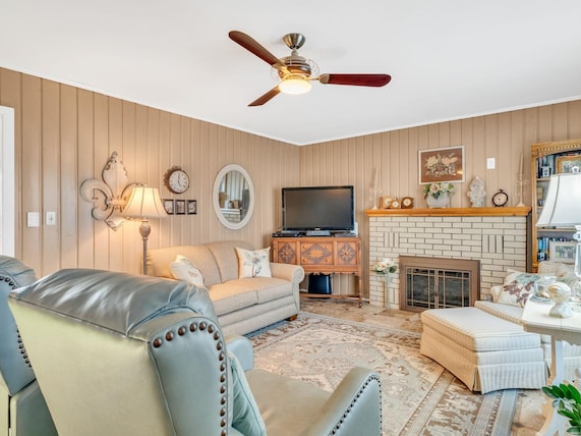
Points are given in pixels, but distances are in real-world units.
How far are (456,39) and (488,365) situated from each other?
223 cm

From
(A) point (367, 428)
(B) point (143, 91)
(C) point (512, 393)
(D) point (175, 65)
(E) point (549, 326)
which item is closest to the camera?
(A) point (367, 428)

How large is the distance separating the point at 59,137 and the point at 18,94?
0.41 metres

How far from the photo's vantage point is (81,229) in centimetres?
326

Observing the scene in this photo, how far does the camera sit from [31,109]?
116 inches

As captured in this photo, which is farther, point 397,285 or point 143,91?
point 397,285

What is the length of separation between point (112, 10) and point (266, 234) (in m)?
3.56

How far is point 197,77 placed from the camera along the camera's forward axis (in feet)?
9.97

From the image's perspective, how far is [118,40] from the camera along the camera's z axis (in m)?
2.39

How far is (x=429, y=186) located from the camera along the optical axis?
14.3ft

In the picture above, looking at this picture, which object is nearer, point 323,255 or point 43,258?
point 43,258

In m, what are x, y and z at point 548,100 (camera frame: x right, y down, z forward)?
(2.73, -1.24, 3.58)

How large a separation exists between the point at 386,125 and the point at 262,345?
316 cm

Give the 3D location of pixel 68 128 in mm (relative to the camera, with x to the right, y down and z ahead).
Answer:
(-1957, -787, 3161)

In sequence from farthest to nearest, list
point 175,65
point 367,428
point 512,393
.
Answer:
point 175,65 > point 512,393 > point 367,428

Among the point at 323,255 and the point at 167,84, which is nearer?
the point at 167,84

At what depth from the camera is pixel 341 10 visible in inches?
79.3

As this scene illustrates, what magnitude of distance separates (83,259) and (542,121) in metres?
4.88

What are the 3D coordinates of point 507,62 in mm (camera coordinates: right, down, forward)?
(1702, -1218, 2676)

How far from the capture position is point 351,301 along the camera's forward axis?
5048mm

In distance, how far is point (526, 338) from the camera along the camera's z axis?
238 cm

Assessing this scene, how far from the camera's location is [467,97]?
350 cm

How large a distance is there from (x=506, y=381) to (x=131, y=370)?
2606 mm
